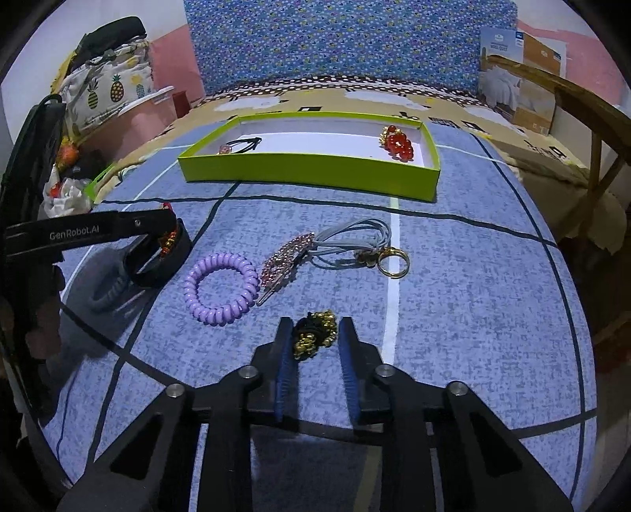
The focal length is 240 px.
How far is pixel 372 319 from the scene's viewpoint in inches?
5.08

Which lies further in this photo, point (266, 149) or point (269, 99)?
point (269, 99)

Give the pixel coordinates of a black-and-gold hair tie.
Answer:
(316, 333)

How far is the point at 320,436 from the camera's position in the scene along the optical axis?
9.0cm

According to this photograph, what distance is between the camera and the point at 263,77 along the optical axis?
108.7 cm

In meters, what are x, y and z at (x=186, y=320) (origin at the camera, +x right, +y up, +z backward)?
(-0.079, -0.035, -0.134)

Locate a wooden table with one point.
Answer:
[592,118]

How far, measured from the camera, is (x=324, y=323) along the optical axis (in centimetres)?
12.2

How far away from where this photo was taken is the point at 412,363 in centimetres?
10.9

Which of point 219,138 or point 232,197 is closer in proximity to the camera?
point 232,197

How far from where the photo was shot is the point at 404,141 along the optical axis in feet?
0.796

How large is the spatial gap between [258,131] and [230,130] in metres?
0.045

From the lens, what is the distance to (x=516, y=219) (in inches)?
6.82

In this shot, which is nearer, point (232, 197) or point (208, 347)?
point (208, 347)

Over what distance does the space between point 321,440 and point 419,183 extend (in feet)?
0.642

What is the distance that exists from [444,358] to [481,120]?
999 mm

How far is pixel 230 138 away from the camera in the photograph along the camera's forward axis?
31.7cm

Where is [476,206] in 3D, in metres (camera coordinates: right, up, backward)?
(0.153, 0.055, -0.187)

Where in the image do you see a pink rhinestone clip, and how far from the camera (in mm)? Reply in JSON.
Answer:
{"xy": [282, 262], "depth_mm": 157}

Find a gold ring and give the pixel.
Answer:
[392,262]

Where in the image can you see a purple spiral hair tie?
(221, 290)

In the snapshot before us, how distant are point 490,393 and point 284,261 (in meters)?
0.149

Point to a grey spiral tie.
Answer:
(109, 292)
